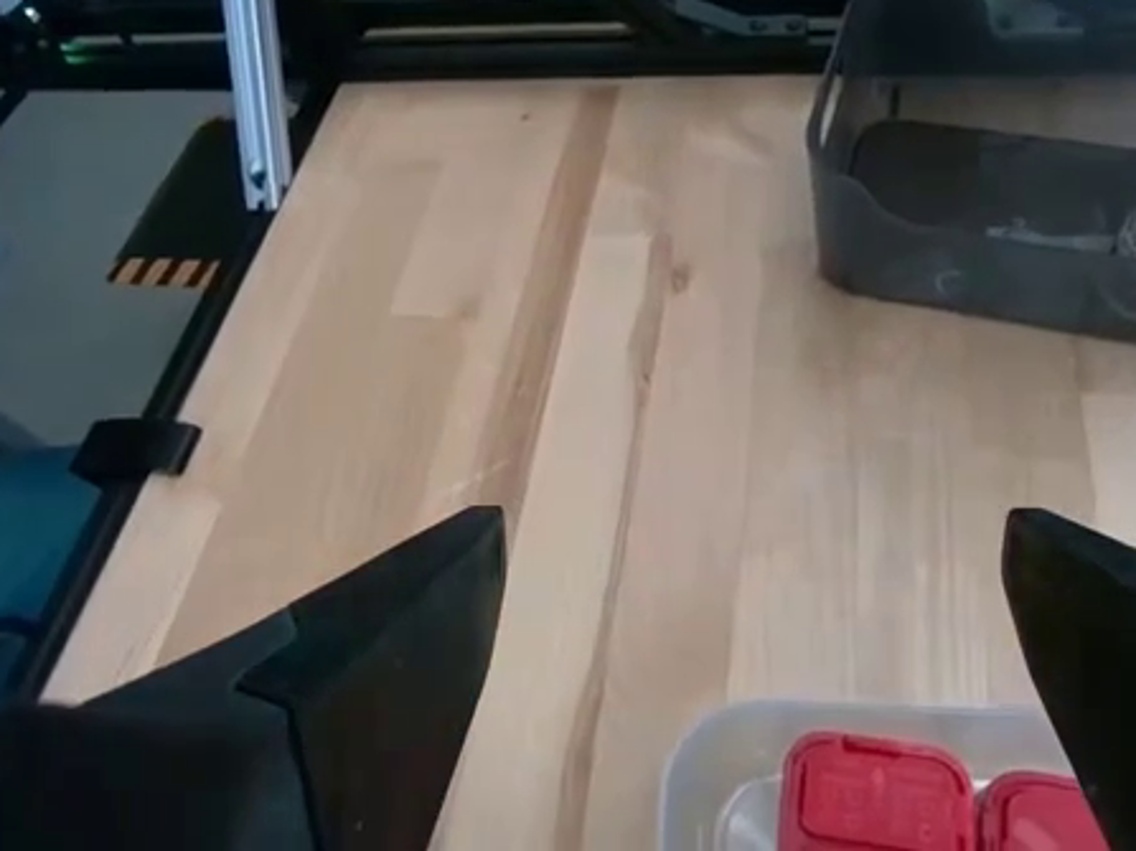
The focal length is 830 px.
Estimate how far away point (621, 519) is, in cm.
34.6
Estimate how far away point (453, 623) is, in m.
0.086
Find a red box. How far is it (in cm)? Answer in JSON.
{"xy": [872, 791], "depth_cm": 20.6}
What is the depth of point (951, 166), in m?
0.427
